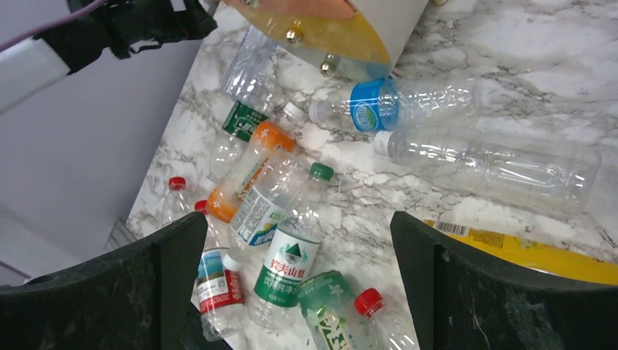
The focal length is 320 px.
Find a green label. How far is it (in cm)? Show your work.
Pixel: (243, 119)
Endpoints: (237, 136), (251, 108)
Size in the image = √((251 - 237)² + (136 - 108)²) = 31 px
True size ≈ 5.2 cm
Depth = focal length · true size / size in the image = 320 · 5.2 / 31 = 53.7 cm
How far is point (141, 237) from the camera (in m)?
0.725
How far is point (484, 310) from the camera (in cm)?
7.0
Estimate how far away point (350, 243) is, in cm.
42.2
